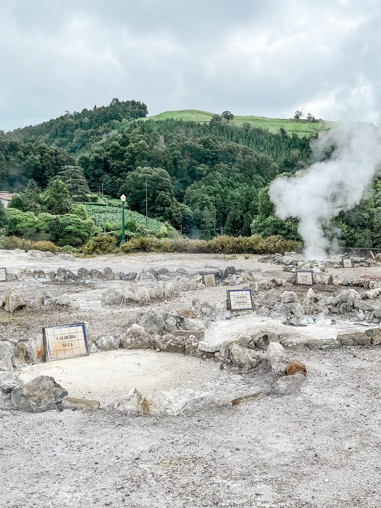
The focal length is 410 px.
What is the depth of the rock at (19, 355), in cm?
559.4
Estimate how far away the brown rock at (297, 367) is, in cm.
495.7
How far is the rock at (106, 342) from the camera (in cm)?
621.1
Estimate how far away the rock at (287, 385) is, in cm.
463.3
